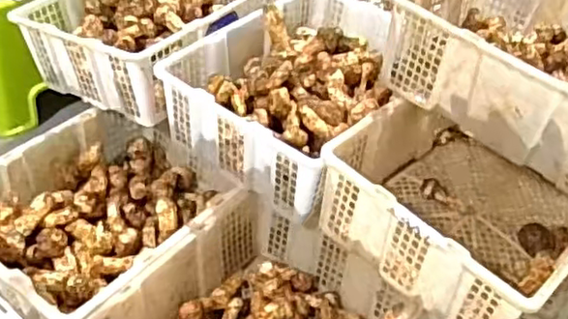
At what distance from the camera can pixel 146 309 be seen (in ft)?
3.265

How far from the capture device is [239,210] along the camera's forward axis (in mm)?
1114

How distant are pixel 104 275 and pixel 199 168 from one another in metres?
0.322

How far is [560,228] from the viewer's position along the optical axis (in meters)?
1.068

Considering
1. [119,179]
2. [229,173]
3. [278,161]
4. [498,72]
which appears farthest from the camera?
[119,179]

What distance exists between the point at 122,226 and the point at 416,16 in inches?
23.11

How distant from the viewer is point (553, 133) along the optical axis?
90.7 centimetres

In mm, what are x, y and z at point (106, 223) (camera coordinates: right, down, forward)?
(-298, 107, 1117)

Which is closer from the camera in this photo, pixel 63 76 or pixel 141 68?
pixel 141 68

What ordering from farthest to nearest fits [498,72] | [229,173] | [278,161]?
[229,173], [278,161], [498,72]

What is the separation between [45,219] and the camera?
1.109 m

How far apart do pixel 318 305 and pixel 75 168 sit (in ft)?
1.642

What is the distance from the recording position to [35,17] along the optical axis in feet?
4.087

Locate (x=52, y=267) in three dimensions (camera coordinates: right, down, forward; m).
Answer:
(-0.384, 0.178, 1.108)

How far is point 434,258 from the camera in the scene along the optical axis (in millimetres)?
867

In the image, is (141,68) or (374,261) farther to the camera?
(141,68)

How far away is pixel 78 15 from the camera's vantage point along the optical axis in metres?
1.304

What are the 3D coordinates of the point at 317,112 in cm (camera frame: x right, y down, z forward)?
(5.6, -7.8, 108.6)

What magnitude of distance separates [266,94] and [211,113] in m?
0.109

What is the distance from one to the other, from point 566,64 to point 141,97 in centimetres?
69.2

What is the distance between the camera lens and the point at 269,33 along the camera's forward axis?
1235mm

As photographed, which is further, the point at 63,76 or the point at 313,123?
the point at 63,76

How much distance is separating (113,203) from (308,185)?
1.173 feet
